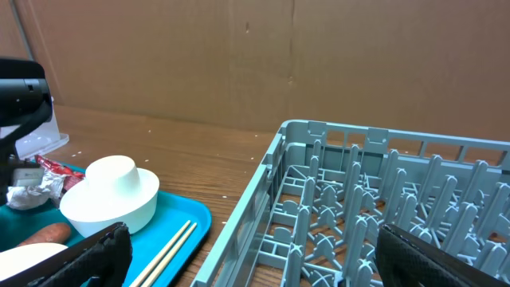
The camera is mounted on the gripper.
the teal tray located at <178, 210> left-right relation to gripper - Left.
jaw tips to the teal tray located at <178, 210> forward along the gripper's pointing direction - 23.6 cm.
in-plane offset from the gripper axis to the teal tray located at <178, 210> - 11.3 cm left / 18.0 cm down.
